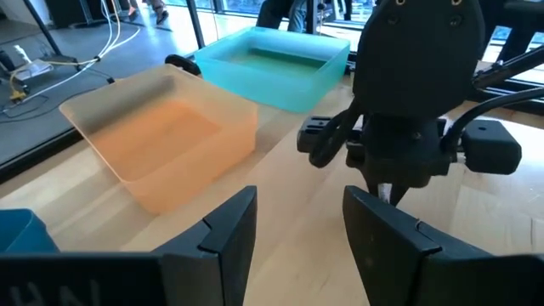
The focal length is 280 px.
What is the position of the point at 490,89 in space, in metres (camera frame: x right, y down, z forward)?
(0.363, -0.112, 0.460)

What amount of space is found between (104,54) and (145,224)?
12.294 feet

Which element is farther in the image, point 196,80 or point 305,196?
point 196,80

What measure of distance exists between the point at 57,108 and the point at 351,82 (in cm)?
278.8

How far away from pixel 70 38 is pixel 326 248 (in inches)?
189.59

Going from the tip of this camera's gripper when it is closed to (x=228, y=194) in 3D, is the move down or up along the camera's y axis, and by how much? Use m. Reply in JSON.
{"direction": "down", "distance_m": 0.029}

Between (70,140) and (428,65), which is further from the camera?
(70,140)

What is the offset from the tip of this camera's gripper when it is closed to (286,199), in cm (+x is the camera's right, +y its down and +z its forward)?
(0.5, 3.3, 22.5)

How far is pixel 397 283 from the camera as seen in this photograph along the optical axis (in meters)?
0.068

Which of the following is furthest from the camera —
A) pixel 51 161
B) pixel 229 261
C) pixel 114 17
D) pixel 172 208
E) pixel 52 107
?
pixel 114 17

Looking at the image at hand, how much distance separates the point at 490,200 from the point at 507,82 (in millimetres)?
284

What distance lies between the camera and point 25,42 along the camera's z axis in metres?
3.168

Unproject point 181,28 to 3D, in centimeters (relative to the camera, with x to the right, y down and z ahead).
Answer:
(-129.8, -177.7, 381.3)

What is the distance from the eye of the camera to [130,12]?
4444 mm

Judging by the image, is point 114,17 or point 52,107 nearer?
point 52,107

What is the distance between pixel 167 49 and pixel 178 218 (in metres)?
3.438

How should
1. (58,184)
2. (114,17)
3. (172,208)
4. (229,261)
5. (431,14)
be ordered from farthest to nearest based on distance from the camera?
(114,17)
(58,184)
(172,208)
(431,14)
(229,261)

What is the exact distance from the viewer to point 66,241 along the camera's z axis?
0.310 meters

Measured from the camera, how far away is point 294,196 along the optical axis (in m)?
0.336

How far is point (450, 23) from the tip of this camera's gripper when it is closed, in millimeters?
116

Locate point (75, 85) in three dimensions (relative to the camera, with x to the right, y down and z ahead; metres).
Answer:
(-2.004, -0.710, 2.740)

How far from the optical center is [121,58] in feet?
10.399

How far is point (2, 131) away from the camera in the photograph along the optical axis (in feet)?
7.182

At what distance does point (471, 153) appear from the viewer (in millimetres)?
215

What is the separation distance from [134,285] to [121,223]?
33.8cm

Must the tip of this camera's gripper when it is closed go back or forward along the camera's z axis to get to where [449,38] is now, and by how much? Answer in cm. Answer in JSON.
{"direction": "forward", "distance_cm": 2.7}

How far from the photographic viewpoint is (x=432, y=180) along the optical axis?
13.50 inches
